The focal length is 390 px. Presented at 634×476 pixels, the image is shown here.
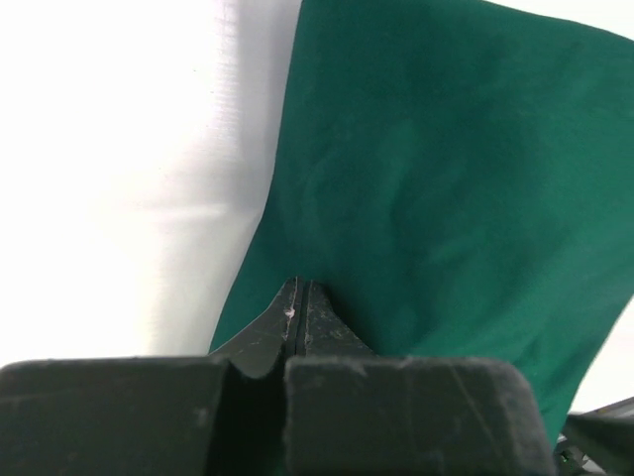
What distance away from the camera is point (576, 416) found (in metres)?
0.295

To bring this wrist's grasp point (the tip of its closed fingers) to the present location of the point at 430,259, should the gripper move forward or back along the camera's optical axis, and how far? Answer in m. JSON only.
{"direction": "back", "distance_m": 0.029}

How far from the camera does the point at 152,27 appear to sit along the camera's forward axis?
0.134m

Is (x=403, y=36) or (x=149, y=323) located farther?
(x=149, y=323)

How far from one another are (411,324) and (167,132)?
0.117 meters

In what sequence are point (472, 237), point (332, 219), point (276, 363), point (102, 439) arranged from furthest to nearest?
point (332, 219) > point (472, 237) > point (276, 363) > point (102, 439)

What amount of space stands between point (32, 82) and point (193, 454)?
0.147 meters

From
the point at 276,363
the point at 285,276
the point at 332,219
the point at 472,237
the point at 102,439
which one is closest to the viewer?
the point at 102,439

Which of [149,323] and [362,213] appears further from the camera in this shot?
[149,323]

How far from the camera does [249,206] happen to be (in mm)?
180

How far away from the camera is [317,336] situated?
0.088 meters

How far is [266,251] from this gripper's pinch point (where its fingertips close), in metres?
0.039

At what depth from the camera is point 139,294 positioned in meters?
0.179

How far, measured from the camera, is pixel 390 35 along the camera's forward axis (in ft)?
0.415

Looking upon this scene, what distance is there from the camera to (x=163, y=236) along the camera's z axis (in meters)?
0.171

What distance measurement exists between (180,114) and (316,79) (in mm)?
55

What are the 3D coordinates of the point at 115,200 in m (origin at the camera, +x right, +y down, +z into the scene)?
(-0.083, -0.017, 0.156)

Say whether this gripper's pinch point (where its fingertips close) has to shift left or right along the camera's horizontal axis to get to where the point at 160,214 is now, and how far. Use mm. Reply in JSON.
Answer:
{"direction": "left", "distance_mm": 62}

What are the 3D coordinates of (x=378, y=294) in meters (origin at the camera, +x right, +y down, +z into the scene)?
(0.019, 0.016, 0.127)

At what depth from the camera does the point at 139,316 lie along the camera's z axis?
18.4cm

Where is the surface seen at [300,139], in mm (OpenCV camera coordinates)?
(-8, -42, 158)

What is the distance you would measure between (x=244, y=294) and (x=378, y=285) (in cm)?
8.5

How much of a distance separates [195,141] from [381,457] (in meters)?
0.152

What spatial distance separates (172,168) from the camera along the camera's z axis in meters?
0.159

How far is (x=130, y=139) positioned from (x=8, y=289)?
0.079 m

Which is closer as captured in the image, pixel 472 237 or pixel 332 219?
pixel 472 237

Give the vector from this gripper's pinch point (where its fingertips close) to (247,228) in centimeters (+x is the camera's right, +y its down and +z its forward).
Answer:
(-2.9, -2.3, 3.6)
